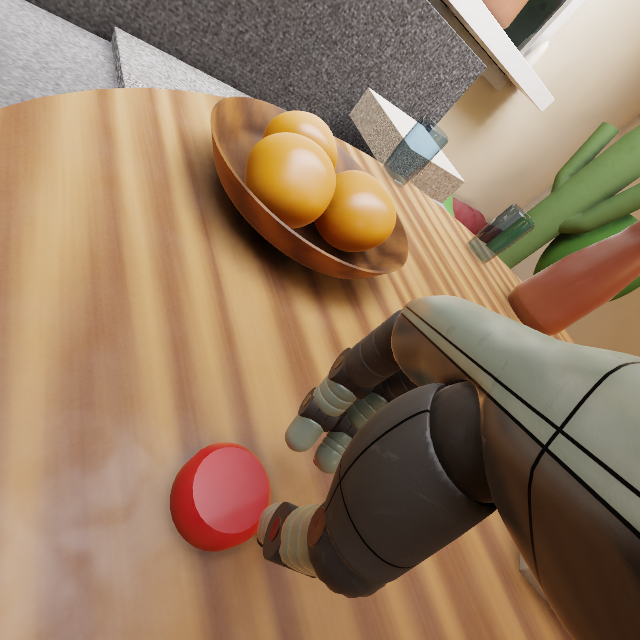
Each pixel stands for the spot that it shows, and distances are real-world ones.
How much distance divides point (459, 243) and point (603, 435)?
2.600 ft

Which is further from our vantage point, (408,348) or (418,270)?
(418,270)

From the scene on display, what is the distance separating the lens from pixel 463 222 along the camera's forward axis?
213.3 centimetres

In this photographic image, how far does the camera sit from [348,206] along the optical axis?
1.275ft

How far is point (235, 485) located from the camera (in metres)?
0.203

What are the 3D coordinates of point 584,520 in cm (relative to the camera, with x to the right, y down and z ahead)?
(4.0, 3.0, 5.6)

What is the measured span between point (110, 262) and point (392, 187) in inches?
23.59

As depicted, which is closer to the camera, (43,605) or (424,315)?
(424,315)

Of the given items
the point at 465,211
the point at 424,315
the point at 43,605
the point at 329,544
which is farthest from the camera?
the point at 465,211

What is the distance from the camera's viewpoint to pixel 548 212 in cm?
171.8

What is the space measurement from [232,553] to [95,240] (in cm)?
22.2

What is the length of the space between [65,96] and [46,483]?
1.076 feet

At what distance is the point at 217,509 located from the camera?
7.50 inches

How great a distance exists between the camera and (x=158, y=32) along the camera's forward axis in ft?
2.746

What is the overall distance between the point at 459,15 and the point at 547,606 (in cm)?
152.3

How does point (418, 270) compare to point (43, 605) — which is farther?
point (418, 270)

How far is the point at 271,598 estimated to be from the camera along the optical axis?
20.0cm

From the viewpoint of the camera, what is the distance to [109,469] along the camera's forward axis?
0.190 m

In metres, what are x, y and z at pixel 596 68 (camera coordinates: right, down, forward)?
(1.307, -1.189, 1.756)

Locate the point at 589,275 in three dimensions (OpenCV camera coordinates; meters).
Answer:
(0.476, -0.079, 0.656)

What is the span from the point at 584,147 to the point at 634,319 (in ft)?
3.529

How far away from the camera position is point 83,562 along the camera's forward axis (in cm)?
16.5

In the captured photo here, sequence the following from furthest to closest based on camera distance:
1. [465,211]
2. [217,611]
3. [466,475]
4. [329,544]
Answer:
[465,211], [217,611], [329,544], [466,475]
